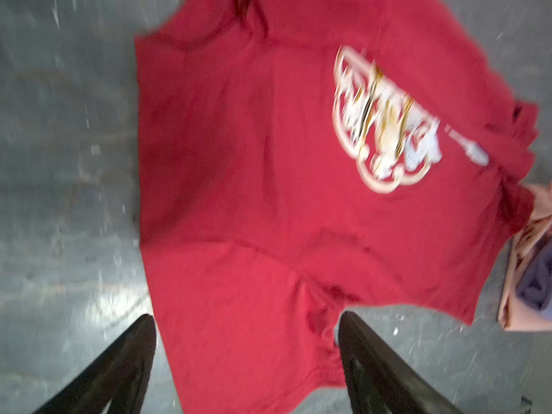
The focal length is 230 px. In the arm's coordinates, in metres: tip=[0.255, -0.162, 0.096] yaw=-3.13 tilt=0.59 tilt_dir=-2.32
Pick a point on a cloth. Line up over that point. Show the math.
Cloth: at (316, 199)
Going straight down, the gripper lands at: (199, 267)
Offset right in the image: about 0.107 m
Offset up in the image: about 0.043 m
Image right, in the arm's axes = (cos(yaw), sin(yaw)) = (cos(-3.13), sin(-3.13)) = (-1.000, -0.012)
Image up, in the arm's axes = (-sin(yaw), cos(yaw)) = (0.012, -1.000)
Move = offset right * image right + offset up * image up = 0.107 * (-1.000, -0.012) + 0.043 * (0.012, -1.000) = (-0.106, -0.044) m
New position = tip + move = (0.255, -0.162) + (-0.106, -0.044) = (0.149, -0.206) m
Distance to move = sqrt((-0.106)^2 + (-0.044)^2) = 0.115 m
Already lined up (within 0.02 m)? 0.115 >= 0.02, so no
